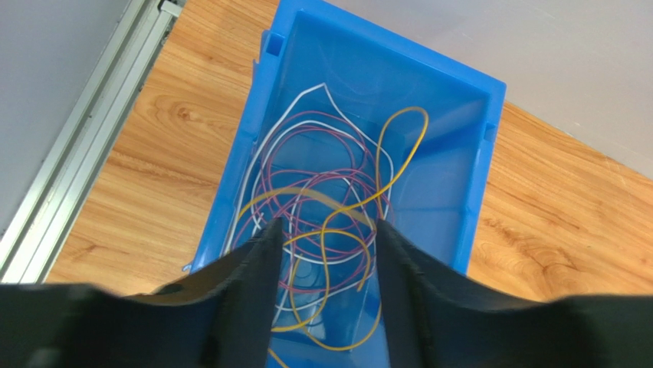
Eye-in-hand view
Would the blue bin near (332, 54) remain out ahead of the end effector after it moves 8cm forward?
Options: Yes | No
Yes
